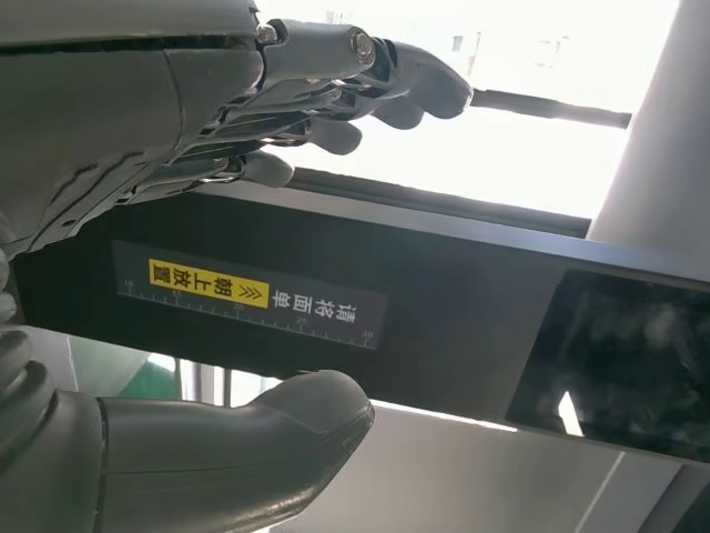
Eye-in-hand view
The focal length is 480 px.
The glossy black scanner post seen at x=480, y=332 lies at roughly 31 cm from the camera.
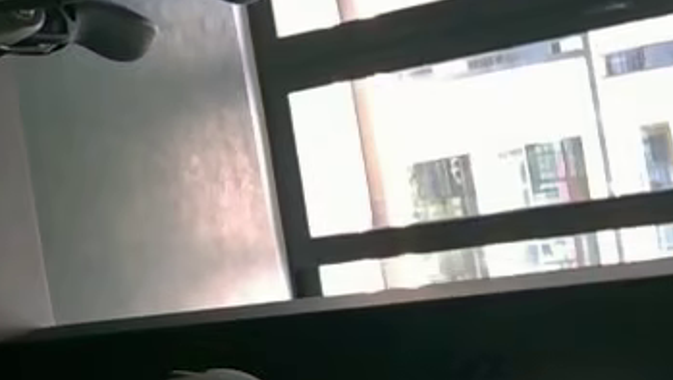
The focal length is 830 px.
Pixel x=616, y=313 lies at roughly 24 cm from the camera.
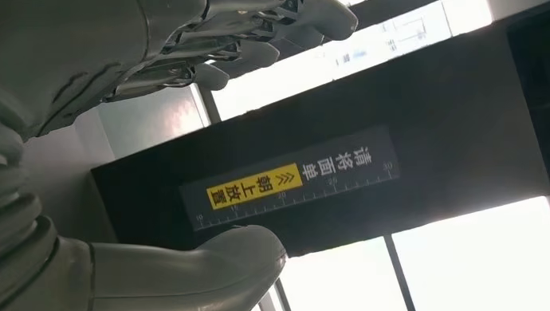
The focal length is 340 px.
The yellow label seen at x=255, y=185 lies at roughly 30 cm from the camera.
